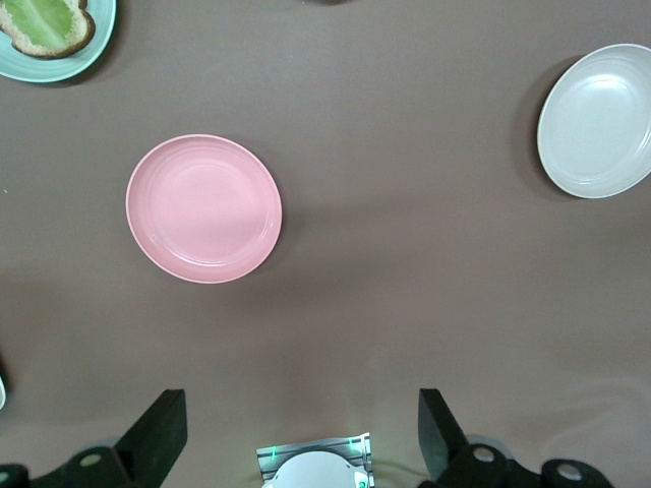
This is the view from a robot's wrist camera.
<question>From where the fingers are now, what move reaches the pink plate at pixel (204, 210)? Give all three directions. Report lengths in m.</question>
<answer>0.158 m left; 0.080 m up; 0.378 m forward</answer>
